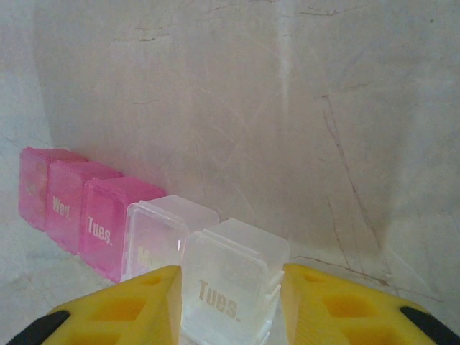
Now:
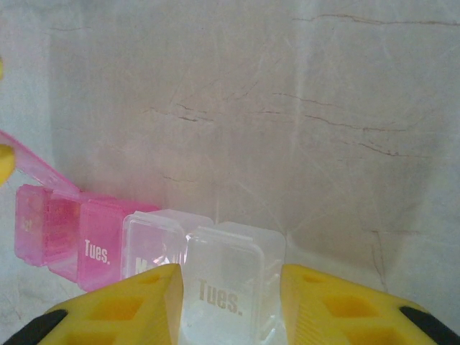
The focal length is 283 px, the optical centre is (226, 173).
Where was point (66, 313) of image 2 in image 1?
on the gripper
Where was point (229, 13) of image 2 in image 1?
out of view
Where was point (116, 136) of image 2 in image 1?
[88, 78]
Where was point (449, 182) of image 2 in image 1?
[386, 25]
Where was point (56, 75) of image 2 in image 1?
[27, 35]
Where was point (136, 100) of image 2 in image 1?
[100, 37]
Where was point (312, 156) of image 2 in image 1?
[259, 40]
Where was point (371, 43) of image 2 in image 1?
out of view
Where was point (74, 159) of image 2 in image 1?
[54, 112]
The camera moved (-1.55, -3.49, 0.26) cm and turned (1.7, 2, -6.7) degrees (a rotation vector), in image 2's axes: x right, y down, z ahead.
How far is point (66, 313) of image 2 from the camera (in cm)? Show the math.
Same point in image 1: it moves with the camera, so can't triangulate
Estimated depth ≈ 6.2 cm
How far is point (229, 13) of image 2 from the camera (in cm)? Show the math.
Same point in image 1: out of view, so can't triangulate
Estimated depth ≈ 10.7 cm
